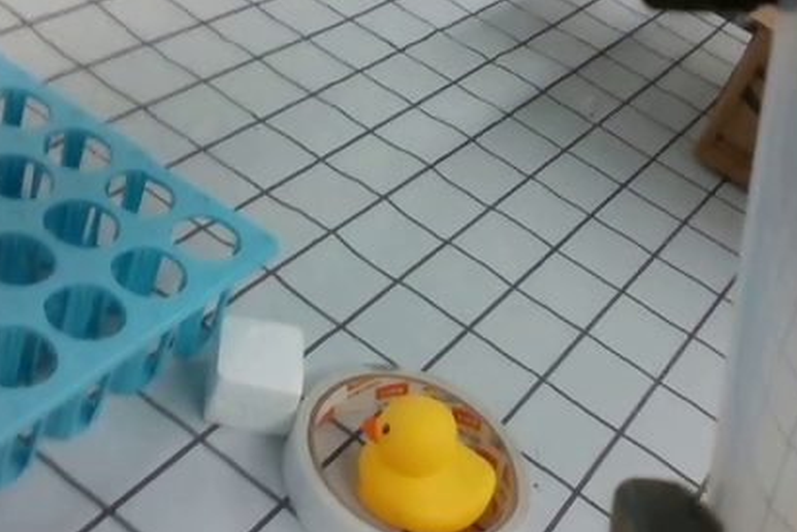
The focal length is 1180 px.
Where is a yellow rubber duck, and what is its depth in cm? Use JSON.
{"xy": [425, 484], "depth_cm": 42.1}
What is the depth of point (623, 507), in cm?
10.7
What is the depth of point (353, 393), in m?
0.462
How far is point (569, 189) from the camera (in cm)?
66.5
